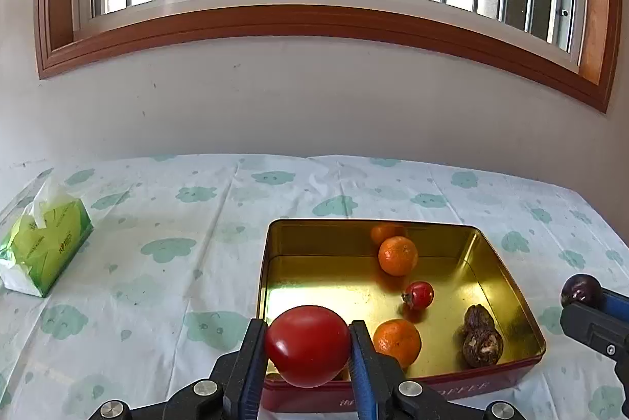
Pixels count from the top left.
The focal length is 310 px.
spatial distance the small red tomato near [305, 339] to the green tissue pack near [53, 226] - 370 mm
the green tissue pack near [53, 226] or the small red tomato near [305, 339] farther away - the green tissue pack
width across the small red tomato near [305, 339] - 29 mm
